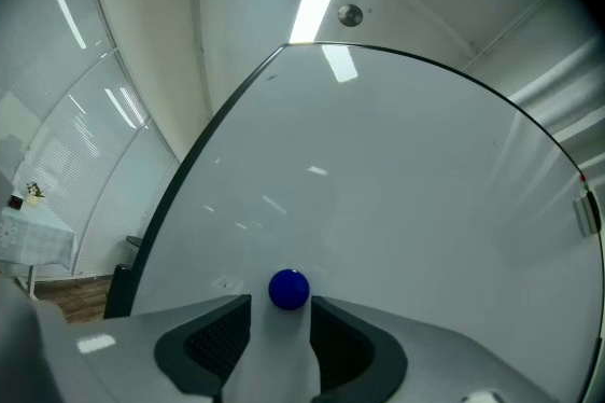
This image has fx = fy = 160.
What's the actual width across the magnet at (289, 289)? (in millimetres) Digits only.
30
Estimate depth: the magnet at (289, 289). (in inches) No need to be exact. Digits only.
4
